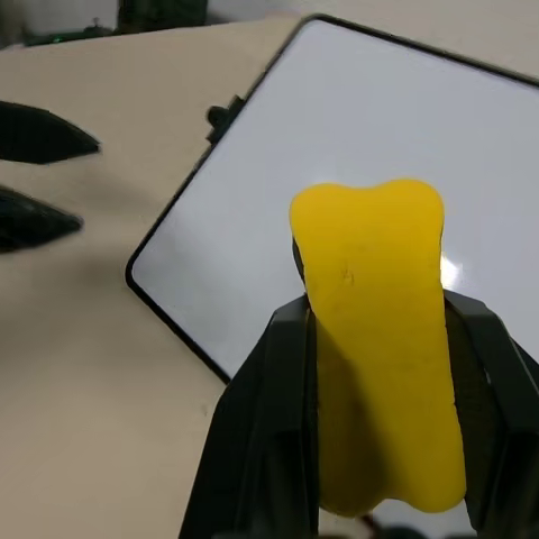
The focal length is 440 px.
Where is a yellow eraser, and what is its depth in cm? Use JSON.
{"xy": [367, 241], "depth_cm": 9.1}
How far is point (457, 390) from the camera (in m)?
0.081
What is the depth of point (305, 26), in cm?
23.6
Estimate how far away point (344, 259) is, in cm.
9.1
